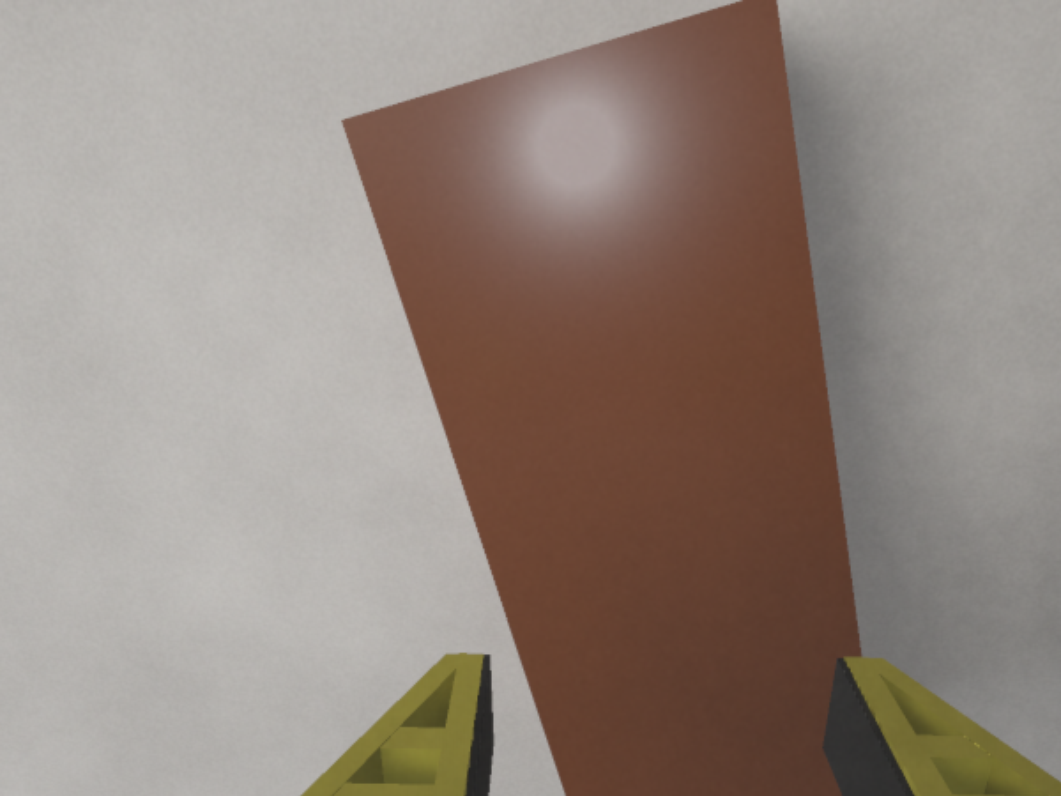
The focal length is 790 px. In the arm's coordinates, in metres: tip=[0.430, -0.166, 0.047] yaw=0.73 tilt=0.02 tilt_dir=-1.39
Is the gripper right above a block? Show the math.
Block: pixel (639, 414)
Spot straight below the gripper: (626, 492)
Error right in the picture ≈ 0.001 m
Error up in the picture ≈ 0.012 m
Picture right, in the arm's axes = (cos(yaw), sin(yaw)) = (cos(0.73), sin(0.73)) = (0.745, 0.667)
Picture up, in the arm's axes = (-sin(yaw), cos(yaw)) = (-0.667, 0.745)
Move = error right × picture right + error up × picture up = 0.001 × (0.745, 0.667) + 0.012 × (-0.667, 0.745) = (-0.007, 0.010) m
Target = tip + move = (0.430, -0.166) + (-0.007, 0.010) = (0.423, -0.156) m
Distance to move = √((-0.007)² + 0.010²) = 0.012 m
Lined up (within 0.02 m)? 0.012 < 0.02, so yes
